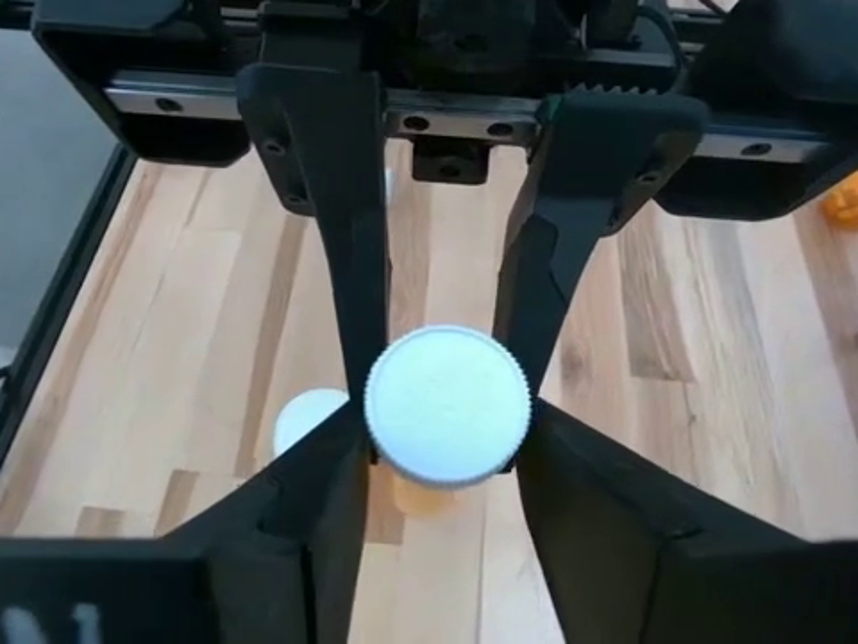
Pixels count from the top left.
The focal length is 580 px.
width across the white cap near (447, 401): 2.6 cm
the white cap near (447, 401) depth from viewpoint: 9.1 cm
